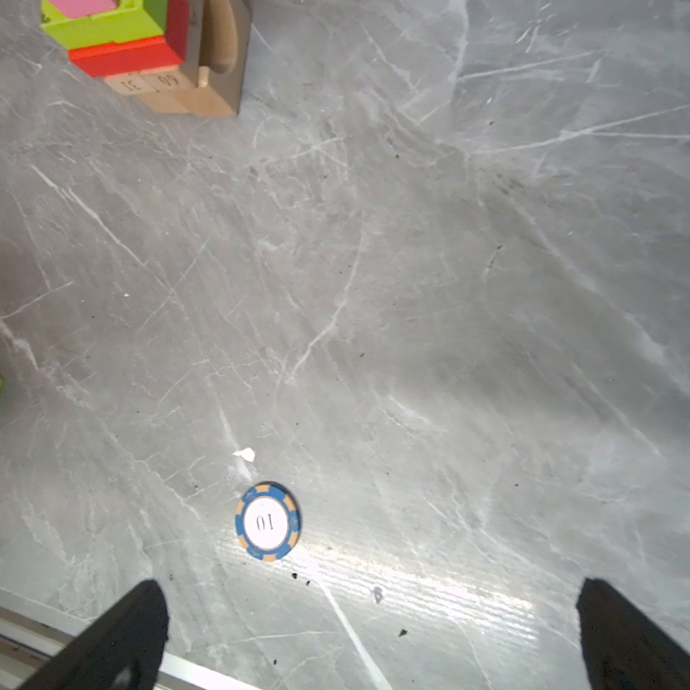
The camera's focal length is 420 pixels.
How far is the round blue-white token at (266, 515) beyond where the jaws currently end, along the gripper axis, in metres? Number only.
0.115
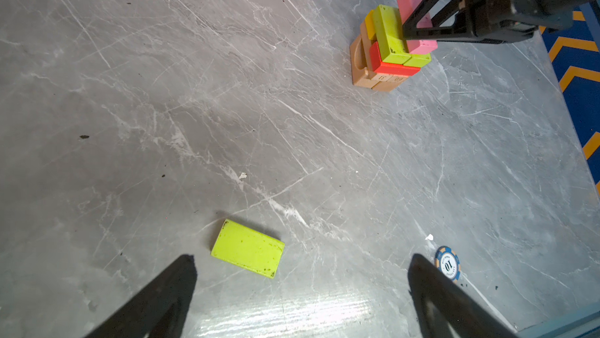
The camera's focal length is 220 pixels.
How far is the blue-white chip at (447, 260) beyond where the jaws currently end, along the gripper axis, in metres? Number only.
0.126
